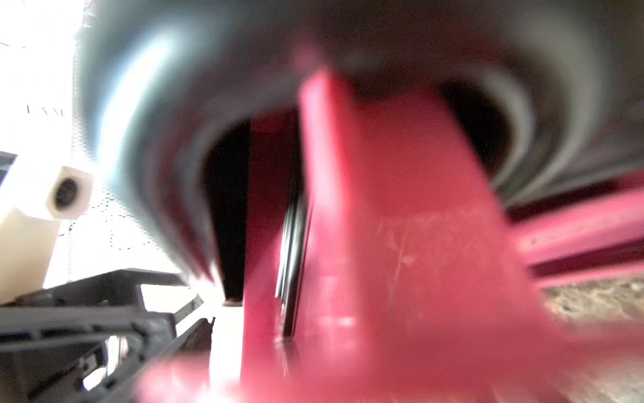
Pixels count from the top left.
Depth to the spot at (70,368), please.
A. 6.4 cm
B. 13.7 cm
C. 29.3 cm
=> B.
how far between the spot at (87,204) and the spot at (79,259)
A. 247.7 cm
B. 114.5 cm
C. 24.5 cm
D. 53.0 cm
=> C.
Where along the depth axis is the spot at (121,246), counting from the camera?
A. 16.2 cm
B. 34.4 cm
C. 7.6 cm
D. 73.2 cm
=> B.
Seen from the camera, which is farther off, the spot at (77,271) or the spot at (207,359)?
A. the spot at (207,359)
B. the spot at (77,271)
=> B.
Depth reading at the spot at (141,313)?
A. 15.1 cm
B. 10.6 cm
=> B.
Find the real distance, not the image one, between the spot at (141,313) and the spot at (77,271).
A. 23.9 cm
B. 33.5 cm
=> B.
Determine the distance from the spot at (70,368) to the spot at (121,246).
A. 38.3 cm
B. 17.4 cm
C. 56.9 cm
D. 25.8 cm
=> D.
